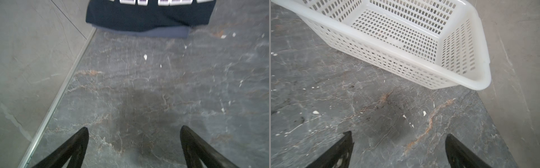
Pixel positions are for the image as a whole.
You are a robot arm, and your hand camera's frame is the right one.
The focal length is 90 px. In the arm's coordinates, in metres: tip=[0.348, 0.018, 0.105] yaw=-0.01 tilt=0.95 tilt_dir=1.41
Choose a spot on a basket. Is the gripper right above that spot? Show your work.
Basket: pixel (387, 58)
Going straight down, the gripper lands at: (389, 136)
Offset right in the picture ~ -0.015 m
Offset up in the picture ~ 0.109 m
Picture right, in the arm's axes = (cos(yaw), sin(yaw)) = (cos(-0.01), sin(-0.01)) = (1.000, -0.010)
Picture up, in the arm's axes = (-sin(yaw), cos(yaw)) = (0.010, 1.000)
Move = offset right * picture right + offset up * picture up = -0.015 * (1.000, -0.010) + 0.109 * (0.010, 1.000) = (-0.014, 0.109) m
New position = tip + move = (0.348, 0.018) + (-0.014, 0.109) = (0.334, 0.127) m
Distance to move = sqrt((-0.014)**2 + 0.109**2) = 0.110 m
Lined up (within 0.02 m)? 0.110 >= 0.02, so no
